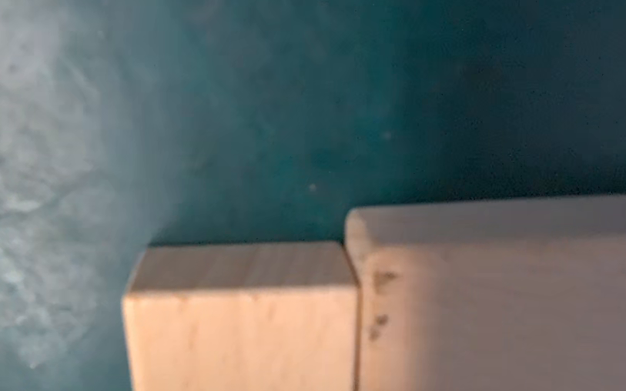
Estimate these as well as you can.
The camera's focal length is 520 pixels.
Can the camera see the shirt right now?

No.

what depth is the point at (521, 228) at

I'd estimate 6.9 cm.

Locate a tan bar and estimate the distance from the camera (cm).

(244, 385), 6.6 cm

